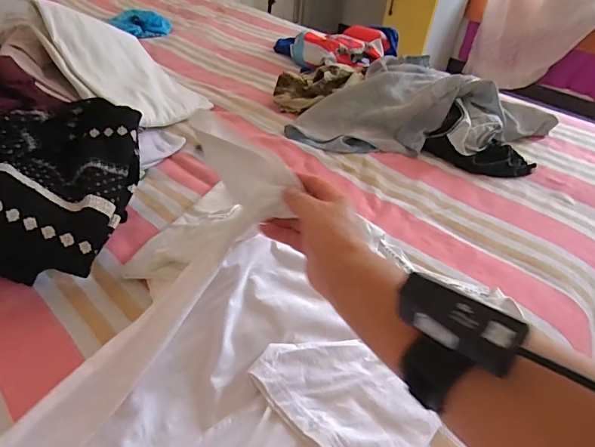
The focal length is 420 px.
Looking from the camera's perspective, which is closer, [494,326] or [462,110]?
[494,326]

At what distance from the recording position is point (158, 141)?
788 mm

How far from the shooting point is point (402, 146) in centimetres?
84.4

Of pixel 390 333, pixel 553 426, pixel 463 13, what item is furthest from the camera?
pixel 463 13

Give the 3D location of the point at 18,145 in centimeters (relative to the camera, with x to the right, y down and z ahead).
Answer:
(-34.3, -9.6, 51.7)

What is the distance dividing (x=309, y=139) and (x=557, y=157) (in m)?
0.524

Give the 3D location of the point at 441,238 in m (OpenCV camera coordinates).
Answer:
(0.225, 0.023, 0.659)

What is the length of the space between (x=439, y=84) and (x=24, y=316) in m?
0.830

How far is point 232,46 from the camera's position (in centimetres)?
129.5

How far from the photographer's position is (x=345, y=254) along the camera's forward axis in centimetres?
33.7

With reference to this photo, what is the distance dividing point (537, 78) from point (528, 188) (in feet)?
6.501

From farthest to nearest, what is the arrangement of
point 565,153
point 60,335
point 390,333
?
point 565,153
point 60,335
point 390,333

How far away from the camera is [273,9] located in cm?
251.5

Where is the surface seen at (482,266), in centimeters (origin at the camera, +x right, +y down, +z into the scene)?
(26.5, 6.1, 60.3)

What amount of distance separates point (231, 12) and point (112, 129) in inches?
49.76

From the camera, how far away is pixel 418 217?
0.695 m

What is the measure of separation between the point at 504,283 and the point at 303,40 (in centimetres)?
89.6

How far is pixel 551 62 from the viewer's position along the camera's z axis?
2262 millimetres

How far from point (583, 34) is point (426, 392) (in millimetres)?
2517

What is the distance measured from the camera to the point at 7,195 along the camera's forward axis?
1.506ft

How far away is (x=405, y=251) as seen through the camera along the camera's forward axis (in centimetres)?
61.9

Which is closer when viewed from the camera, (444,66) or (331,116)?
(331,116)

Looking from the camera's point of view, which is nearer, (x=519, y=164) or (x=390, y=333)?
(x=390, y=333)
